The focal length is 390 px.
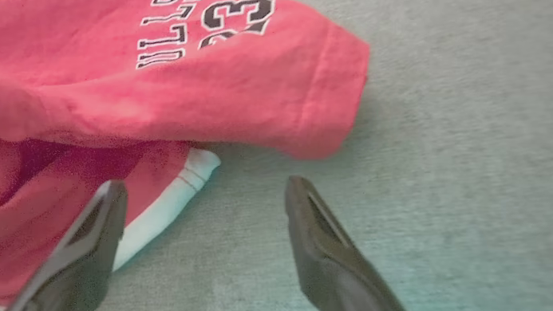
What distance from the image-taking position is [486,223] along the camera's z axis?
140 mm

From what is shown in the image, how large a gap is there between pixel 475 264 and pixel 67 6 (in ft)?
0.63

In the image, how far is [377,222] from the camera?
146mm

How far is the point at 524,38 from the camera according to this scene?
0.19 m

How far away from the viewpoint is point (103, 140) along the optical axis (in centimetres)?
13.3

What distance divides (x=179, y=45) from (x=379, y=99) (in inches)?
3.50

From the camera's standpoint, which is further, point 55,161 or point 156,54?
point 156,54

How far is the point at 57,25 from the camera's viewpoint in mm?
169

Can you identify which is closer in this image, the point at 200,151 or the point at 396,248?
the point at 396,248

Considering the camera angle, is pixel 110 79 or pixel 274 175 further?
pixel 274 175

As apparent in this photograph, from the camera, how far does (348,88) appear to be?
0.15 metres

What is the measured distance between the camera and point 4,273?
0.417 ft

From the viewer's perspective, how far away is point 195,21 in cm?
16.8

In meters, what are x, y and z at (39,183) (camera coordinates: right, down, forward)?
(-0.086, 0.010, 0.130)

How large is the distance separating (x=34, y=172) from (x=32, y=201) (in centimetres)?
1.4

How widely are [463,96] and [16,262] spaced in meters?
0.19

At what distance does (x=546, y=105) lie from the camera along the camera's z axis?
0.542ft

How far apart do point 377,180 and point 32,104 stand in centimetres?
12.4

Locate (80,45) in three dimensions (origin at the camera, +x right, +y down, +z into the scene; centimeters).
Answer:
(-8.9, -5.1, 16.9)

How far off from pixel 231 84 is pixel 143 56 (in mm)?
50

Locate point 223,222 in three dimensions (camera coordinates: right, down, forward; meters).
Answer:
(-0.021, 0.027, 0.154)
